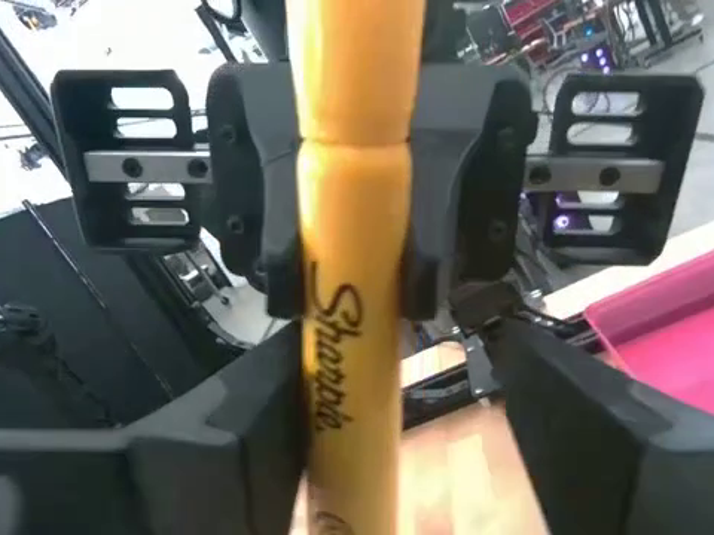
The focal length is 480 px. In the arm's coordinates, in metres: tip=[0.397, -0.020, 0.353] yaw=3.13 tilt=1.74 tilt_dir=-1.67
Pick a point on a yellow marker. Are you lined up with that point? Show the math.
Yellow marker: pixel (354, 36)
Spot straight below the gripper: (405, 348)
Gap right in the picture ~ 0.016 m (measured parallel to the ground, though from here the point appears left of the landing spot)
Gap up in the picture ~ -0.036 m (measured parallel to the ground, though from here the point appears above the landing spot)
Picture right, in the arm's axes = (cos(yaw), sin(yaw)) = (cos(3.13), sin(3.13)) = (-1.000, 0.012)
Picture up, in the arm's axes = (-sin(yaw), cos(yaw)) = (-0.012, -1.000)
Move = gap right * picture right + gap up * picture up = 0.016 * (-1.000, 0.012) + (-0.036) * (-0.012, -1.000) = (-0.016, 0.036) m
Target = tip + move = (0.397, -0.020) + (-0.016, 0.036) = (0.381, 0.016) m
Length of the move = sqrt((-0.016)**2 + 0.036**2) = 0.039 m
Lined up (within 0.02 m)? 0.039 >= 0.02, so no
